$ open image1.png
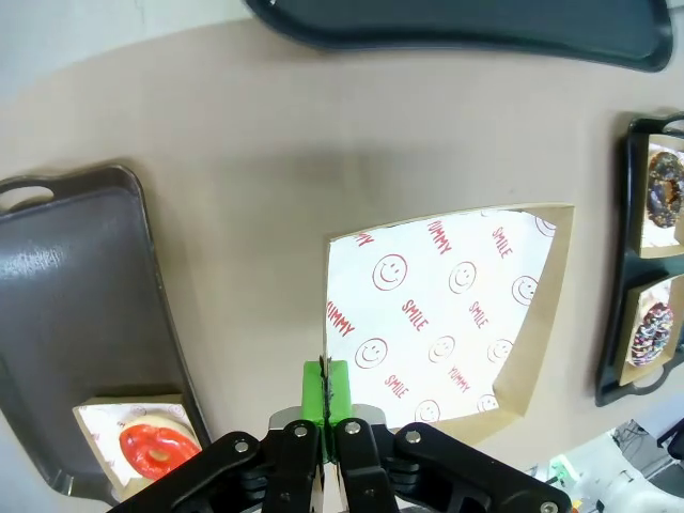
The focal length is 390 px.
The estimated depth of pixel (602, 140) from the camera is 35.0 centimeters.
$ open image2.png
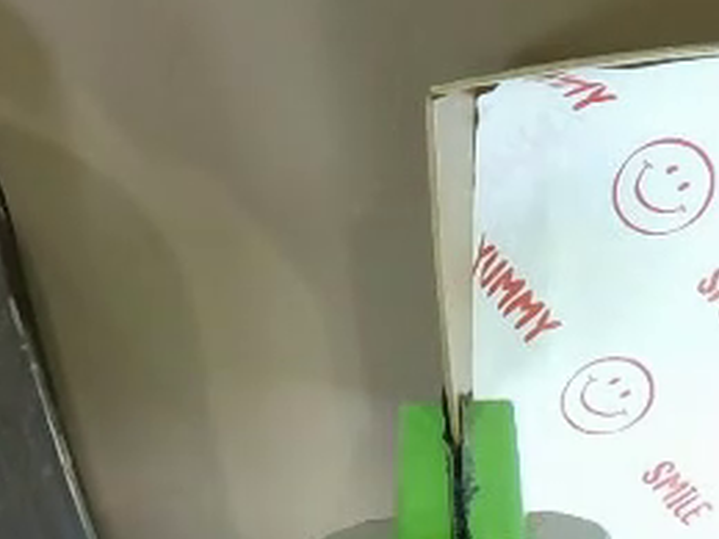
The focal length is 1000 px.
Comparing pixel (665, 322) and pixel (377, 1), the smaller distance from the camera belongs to pixel (377, 1).
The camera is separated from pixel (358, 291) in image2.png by 18.3 centimeters.
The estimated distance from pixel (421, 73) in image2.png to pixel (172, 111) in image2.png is 4.3 centimeters.
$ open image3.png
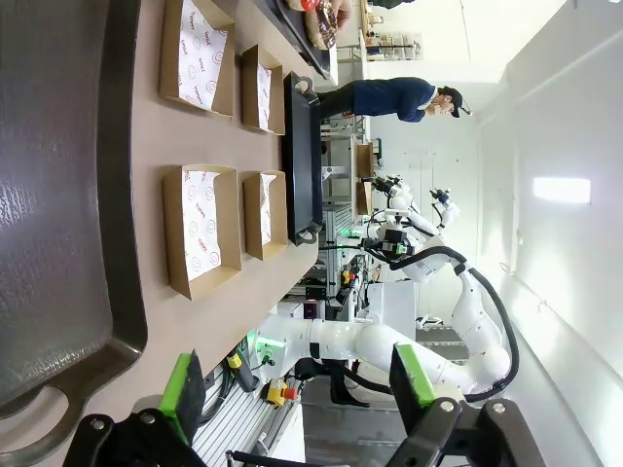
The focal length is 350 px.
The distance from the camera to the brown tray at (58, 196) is 22.2 centimeters.
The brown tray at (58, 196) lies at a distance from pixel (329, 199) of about 254.7 centimeters.
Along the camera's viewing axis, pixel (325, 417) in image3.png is 386.9 centimeters out.
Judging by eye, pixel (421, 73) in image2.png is 16.3 centimeters from the camera.
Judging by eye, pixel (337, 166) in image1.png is 32.2 centimeters from the camera.
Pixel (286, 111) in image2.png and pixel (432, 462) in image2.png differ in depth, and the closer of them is pixel (432, 462) in image2.png.
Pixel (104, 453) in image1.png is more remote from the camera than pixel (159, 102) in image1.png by 5.3 centimeters.
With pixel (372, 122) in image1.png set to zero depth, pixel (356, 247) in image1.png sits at -16.0 centimeters.
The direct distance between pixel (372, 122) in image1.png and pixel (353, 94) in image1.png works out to 2.9 centimeters.
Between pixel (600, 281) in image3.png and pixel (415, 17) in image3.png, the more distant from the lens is pixel (415, 17) in image3.png.
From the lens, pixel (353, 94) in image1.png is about 30.6 centimeters away.
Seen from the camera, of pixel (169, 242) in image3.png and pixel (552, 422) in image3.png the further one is pixel (552, 422) in image3.png.
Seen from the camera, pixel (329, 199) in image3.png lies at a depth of 272.5 centimeters.
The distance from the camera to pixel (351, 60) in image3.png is 381.2 centimeters.
